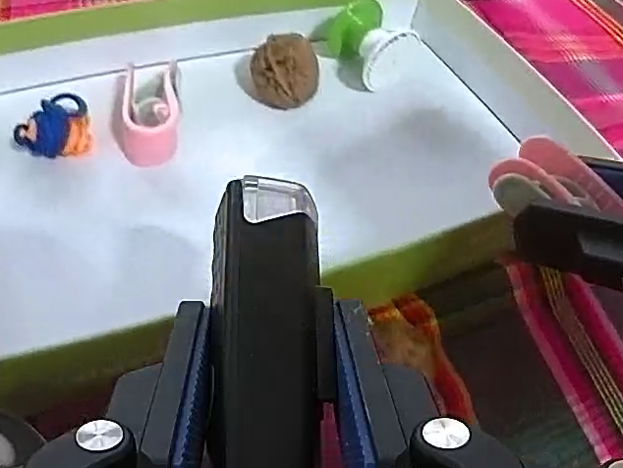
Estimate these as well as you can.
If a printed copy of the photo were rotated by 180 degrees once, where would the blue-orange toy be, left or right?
right

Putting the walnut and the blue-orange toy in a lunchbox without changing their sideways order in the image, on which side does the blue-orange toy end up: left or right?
left

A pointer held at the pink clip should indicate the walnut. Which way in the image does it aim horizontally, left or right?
right

